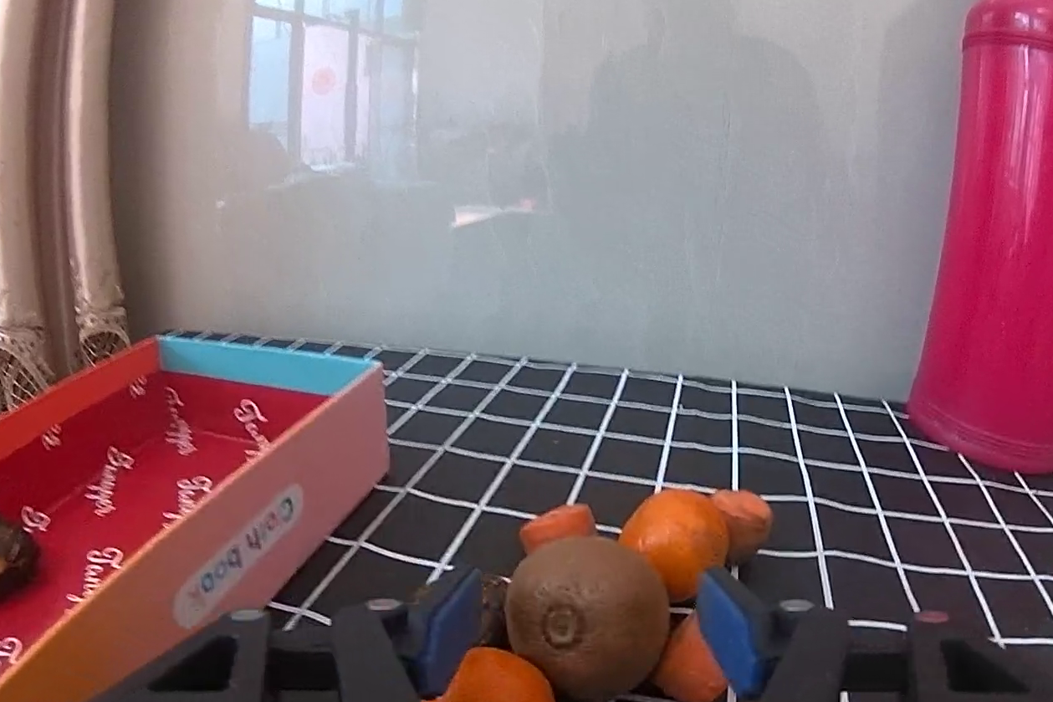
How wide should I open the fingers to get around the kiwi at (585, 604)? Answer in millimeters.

around 46 millimeters

